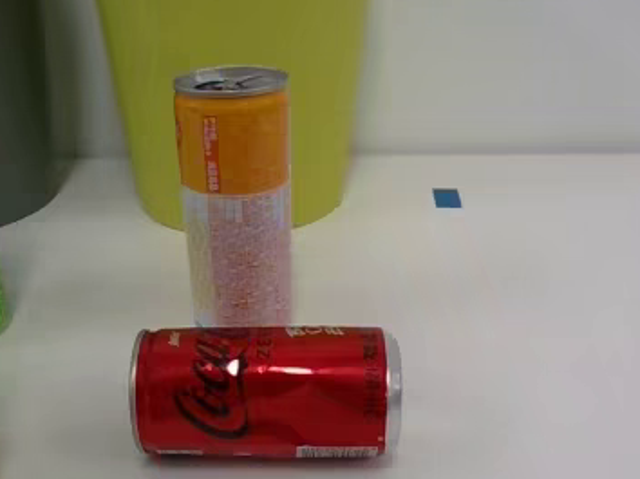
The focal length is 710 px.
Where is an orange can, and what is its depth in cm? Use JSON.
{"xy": [235, 194], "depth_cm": 31.5}
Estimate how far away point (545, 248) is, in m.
0.45
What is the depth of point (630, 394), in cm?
32.6
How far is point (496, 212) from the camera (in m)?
0.51
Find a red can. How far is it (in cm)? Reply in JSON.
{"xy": [266, 394], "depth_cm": 27.1}
